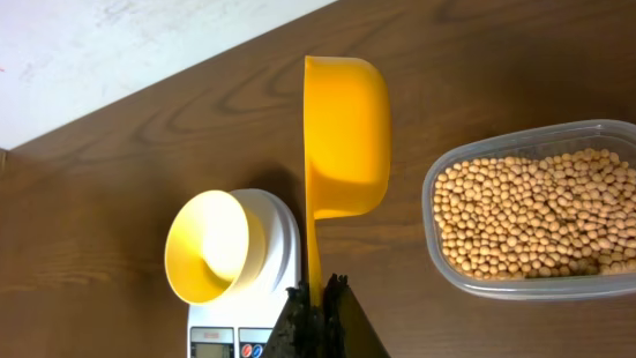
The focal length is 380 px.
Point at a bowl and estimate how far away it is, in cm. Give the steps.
Location: (543, 142)
Opposite edges: (550, 126), (556, 298)
Size in pixels = √((556 - 550)² + (298 - 126)²) = 172 px
Actual size ≈ 12.2 cm
Depth = focal length · actual size / size in pixels = 380 · 12.2 / 172 = 27.0 cm
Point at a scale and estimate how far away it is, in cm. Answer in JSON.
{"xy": [230, 325], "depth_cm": 42.0}
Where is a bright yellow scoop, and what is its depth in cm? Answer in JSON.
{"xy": [353, 163], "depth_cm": 10.7}
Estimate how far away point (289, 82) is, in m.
0.52
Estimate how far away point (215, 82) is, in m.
0.60
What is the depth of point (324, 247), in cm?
41.5
